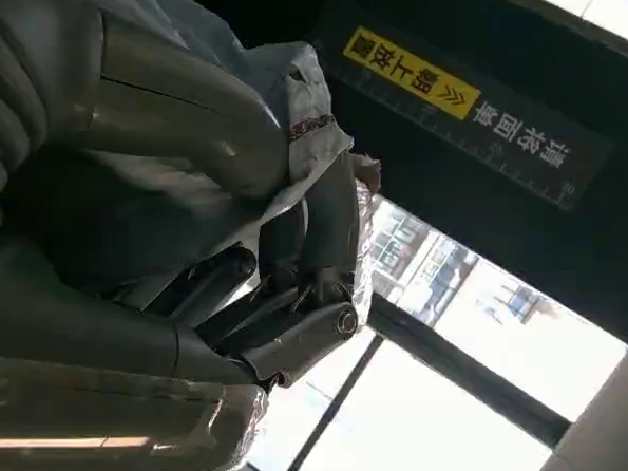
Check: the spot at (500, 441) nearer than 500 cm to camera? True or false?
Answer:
true
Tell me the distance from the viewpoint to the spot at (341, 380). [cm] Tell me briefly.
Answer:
The spot at (341, 380) sits 270.5 cm from the camera.
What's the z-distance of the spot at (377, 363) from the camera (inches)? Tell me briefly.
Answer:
The range from the camera to the spot at (377, 363) is 105.0 in.
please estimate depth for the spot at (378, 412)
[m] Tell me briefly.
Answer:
The range from the camera to the spot at (378, 412) is 2.662 m.
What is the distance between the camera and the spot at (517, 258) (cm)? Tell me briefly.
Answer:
The camera sees the spot at (517, 258) at a depth of 27.2 cm.
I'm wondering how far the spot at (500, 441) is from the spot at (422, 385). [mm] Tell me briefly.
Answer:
The distance of the spot at (422, 385) from the spot at (500, 441) is about 503 mm.
